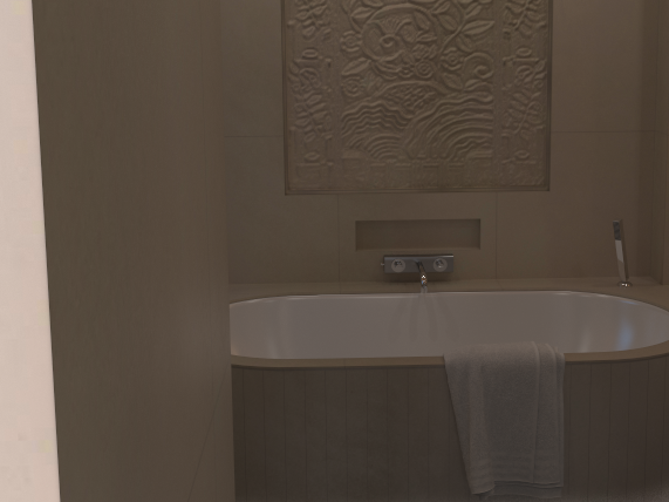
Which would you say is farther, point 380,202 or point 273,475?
point 380,202

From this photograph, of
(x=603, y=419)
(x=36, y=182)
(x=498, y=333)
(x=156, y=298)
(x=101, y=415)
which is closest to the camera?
(x=36, y=182)

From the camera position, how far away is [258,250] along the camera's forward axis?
166 inches

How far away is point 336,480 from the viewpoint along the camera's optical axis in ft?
10.8

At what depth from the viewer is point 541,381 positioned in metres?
3.18

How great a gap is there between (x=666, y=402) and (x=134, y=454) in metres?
2.93

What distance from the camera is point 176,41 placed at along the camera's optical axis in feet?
2.80

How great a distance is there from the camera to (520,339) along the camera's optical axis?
13.3 ft

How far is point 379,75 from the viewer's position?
13.4 ft

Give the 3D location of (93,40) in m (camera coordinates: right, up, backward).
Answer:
(-0.13, 0.11, -0.55)

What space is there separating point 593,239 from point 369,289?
943 mm

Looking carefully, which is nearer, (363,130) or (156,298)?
(156,298)

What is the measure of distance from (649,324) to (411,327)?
0.90 metres

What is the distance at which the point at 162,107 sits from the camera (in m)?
0.78

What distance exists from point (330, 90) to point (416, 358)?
4.29 ft

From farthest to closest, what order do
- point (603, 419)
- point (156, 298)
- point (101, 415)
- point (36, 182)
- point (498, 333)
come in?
point (498, 333) > point (603, 419) > point (156, 298) > point (101, 415) > point (36, 182)

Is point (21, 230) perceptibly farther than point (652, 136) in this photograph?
No

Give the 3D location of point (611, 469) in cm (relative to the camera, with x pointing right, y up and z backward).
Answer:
(87, -69, -330)

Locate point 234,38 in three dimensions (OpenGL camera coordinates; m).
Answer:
(-0.39, 0.83, -4.03)

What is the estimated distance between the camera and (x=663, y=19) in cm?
397

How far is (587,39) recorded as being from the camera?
404 centimetres

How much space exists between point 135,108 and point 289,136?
3495 mm

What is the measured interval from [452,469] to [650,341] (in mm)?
1037
